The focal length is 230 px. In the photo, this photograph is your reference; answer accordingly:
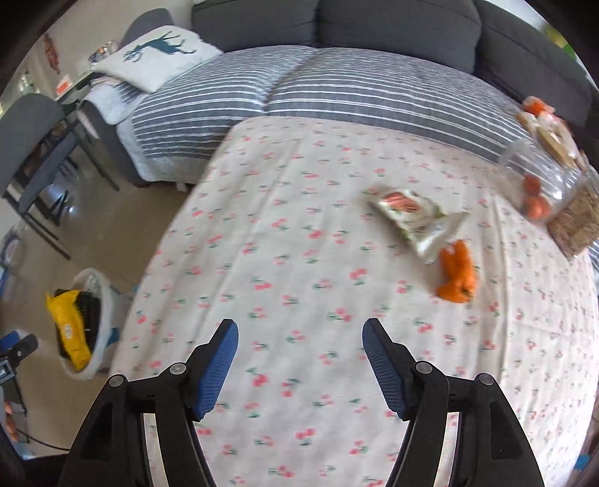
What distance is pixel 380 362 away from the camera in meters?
0.09

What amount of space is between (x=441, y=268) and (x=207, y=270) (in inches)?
9.55

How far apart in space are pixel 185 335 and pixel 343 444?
17.2 cm

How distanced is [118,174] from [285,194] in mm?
1307

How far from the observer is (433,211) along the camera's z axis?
22.9 centimetres

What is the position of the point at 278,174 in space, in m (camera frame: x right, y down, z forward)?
(-0.029, -0.114, 0.280)

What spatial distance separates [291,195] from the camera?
262 mm

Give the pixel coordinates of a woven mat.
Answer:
[576, 221]

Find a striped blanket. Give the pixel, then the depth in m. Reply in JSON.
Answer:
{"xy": [318, 82], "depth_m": 0.339}

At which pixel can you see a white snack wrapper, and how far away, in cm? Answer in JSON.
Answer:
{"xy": [415, 213], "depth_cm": 23.3}

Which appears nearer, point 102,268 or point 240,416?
point 240,416

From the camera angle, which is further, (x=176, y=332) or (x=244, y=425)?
(x=176, y=332)

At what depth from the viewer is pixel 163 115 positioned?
0.42 meters

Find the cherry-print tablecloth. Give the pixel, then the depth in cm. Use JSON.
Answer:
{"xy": [299, 232], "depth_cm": 23.7}

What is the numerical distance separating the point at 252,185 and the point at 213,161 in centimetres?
10.9

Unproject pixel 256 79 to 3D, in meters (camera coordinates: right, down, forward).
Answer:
(-0.097, -0.401, 0.380)

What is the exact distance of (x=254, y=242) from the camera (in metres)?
0.24

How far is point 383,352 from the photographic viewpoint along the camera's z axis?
84 millimetres

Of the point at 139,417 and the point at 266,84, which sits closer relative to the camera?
the point at 139,417

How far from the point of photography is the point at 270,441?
14.8cm

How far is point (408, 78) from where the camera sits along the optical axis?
0.33 m
